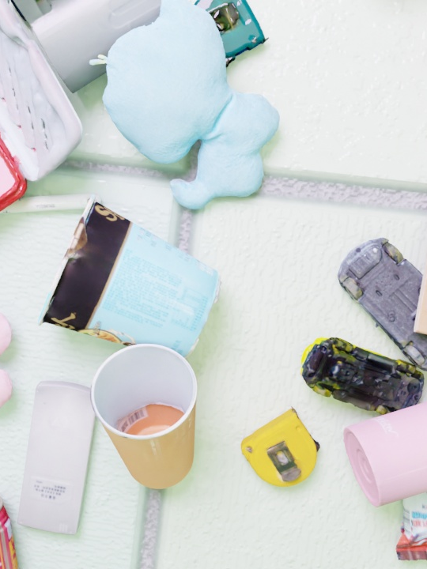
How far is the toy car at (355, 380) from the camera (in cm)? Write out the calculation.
Edge pixels: (302, 356), (421, 397)
Actual size parallel to the image plane ≈ 10.4 cm
Size in the image = √((421 − 302)² + (397 − 356)²) = 126 px
Focal length ≈ 730 px
Depth = focal length × actual size ÷ size in the image = 730 × 10.4 ÷ 126 = 60.3 cm
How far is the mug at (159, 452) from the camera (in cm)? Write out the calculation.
Edge pixels: (147, 344), (147, 488)
Actual size parallel to the image plane ≈ 11.4 cm
Size in the image = 488 − 344 = 144 px
Depth = focal length × actual size ÷ size in the image = 730 × 11.4 ÷ 144 = 57.8 cm
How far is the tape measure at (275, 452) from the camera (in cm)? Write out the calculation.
Edge pixels: (254, 471), (310, 433)
Actual size parallel to the image plane ≈ 5.8 cm
Size in the image = √((310 − 254)² + (471 − 433)²) = 68 px
Depth = focal length × actual size ÷ size in the image = 730 × 5.8 ÷ 68 = 62.3 cm
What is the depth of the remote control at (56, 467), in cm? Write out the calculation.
Edge pixels: (70, 382), (47, 531)
Actual size parallel to the image plane ≈ 13.3 cm
Size in the image = √((70 − 47)² + (531 − 382)²) = 151 px
Depth = focal length × actual size ÷ size in the image = 730 × 13.3 ÷ 151 = 64.3 cm
